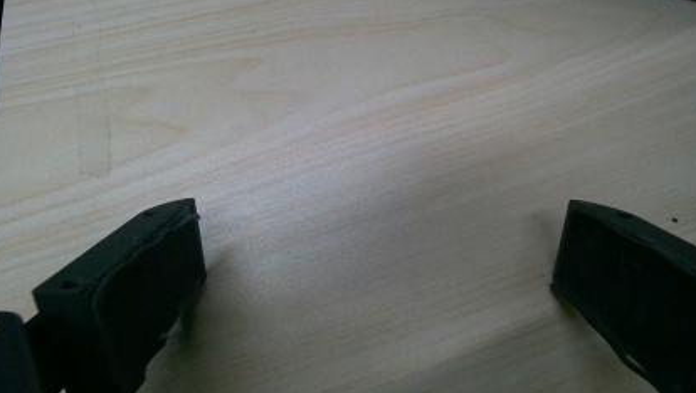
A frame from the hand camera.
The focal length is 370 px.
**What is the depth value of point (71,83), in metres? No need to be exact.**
Close to 0.13m.

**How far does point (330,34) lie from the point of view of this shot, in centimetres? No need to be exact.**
15cm, roughly.

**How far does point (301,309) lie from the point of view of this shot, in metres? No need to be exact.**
It's about 0.10m away.

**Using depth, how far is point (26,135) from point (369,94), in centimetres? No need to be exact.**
Roughly 12cm.

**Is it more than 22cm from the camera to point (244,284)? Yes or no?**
no

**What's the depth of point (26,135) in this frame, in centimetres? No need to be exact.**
Somewhere near 12cm.

